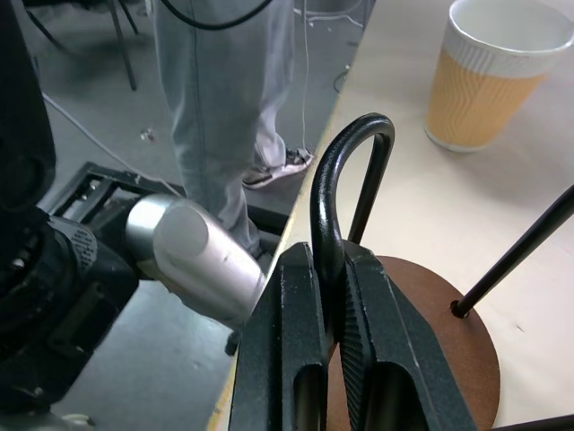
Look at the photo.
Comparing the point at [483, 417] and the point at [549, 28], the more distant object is the point at [549, 28].
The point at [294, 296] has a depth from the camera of 6.9 centimetres.
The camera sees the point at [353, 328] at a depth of 6.8 centimetres.
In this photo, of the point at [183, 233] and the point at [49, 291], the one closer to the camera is the point at [49, 291].
